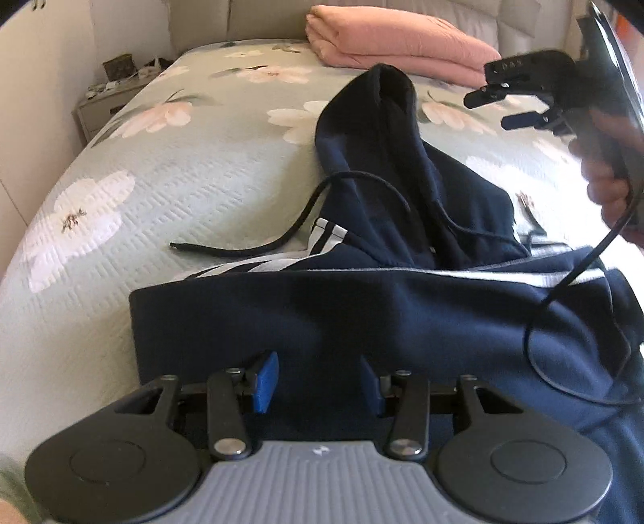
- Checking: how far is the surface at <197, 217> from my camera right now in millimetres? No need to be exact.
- 275 mm.
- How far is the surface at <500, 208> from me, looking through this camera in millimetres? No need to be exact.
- 262 mm.
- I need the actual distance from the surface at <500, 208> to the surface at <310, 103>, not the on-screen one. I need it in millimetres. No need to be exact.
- 393 mm.
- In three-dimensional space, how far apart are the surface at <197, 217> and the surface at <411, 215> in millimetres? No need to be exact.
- 207 mm.
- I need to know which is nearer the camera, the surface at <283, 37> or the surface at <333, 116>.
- The surface at <333, 116>.
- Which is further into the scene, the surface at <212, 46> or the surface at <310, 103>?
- The surface at <212, 46>.
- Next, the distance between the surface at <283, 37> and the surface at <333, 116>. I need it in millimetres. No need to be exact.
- 983 mm.
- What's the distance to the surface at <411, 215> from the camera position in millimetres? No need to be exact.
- 263 mm.
